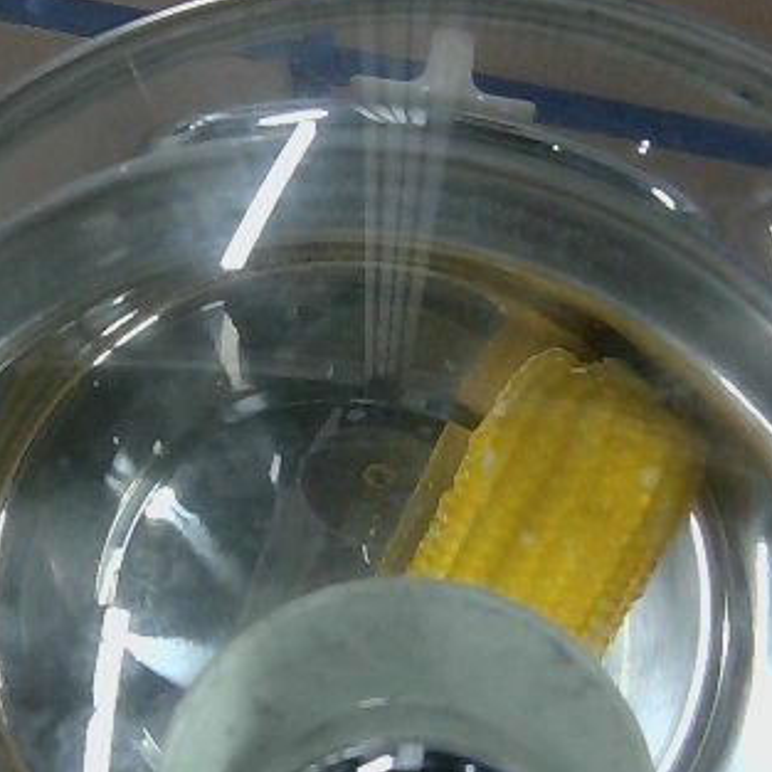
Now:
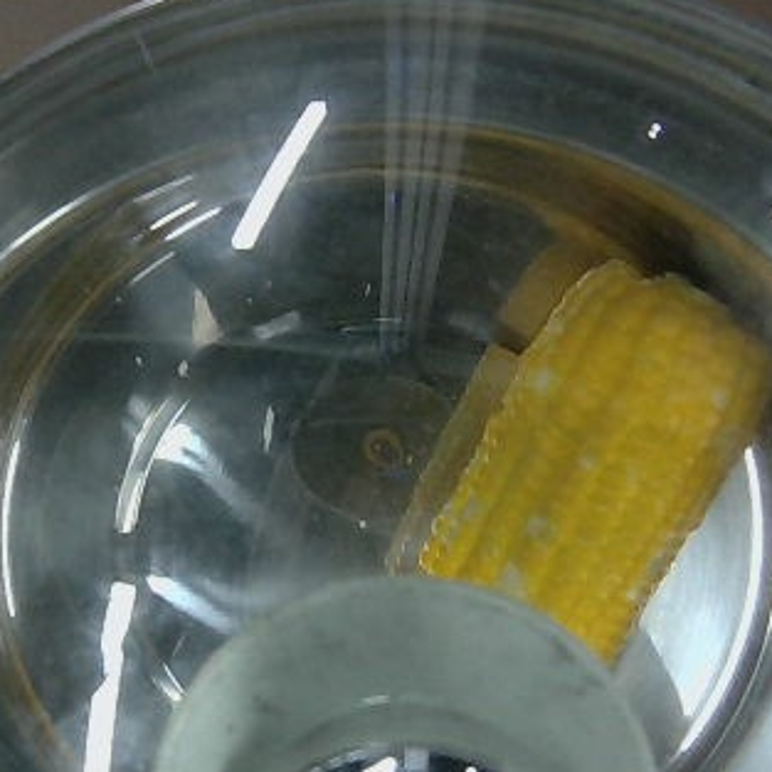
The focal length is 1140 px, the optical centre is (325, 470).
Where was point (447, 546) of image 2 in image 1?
hidden
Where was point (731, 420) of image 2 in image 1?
[666, 493]
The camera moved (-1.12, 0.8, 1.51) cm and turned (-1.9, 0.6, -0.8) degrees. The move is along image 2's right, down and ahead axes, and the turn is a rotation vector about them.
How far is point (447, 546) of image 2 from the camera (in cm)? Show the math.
Same point in image 1: hidden, so can't triangulate
Estimated depth ≈ 24.9 cm
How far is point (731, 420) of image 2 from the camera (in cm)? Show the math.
Same point in image 1: (666, 493)
Lens distortion: small
With the camera's turn undone = (666, 493) rotated by (1.9, -0.6, 0.8) degrees = (653, 460)
Parallax in x = 653 − 731 = -78 px
Pixels from centre = 653 − 325 = 328 px
Depth = (focal length × move right − pixels from centre × move ahead) ÷ parallax = (1140 × (-1.12) − 328 × 1.51) ÷ (-78) = (-1276.8 − 495.28) ÷ (-78) = -1772.08 ÷ (-78) = 22.7 cm
